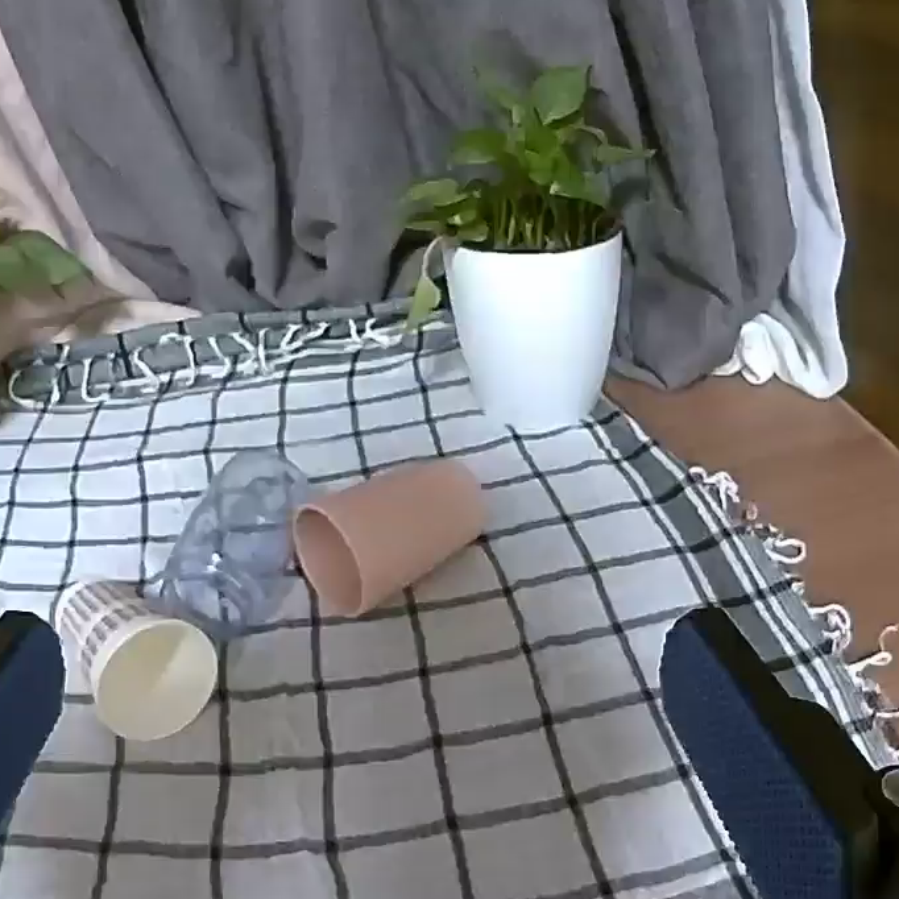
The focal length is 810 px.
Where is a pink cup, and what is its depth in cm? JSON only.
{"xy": [381, 530], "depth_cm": 46.9}
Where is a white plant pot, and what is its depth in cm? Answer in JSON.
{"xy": [534, 327], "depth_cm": 59.5}
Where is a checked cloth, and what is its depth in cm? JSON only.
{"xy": [349, 808], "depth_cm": 36.8}
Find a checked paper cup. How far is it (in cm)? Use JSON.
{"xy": [139, 655], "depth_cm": 40.1}
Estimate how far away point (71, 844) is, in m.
0.36
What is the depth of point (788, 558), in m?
0.47
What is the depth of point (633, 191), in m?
0.66
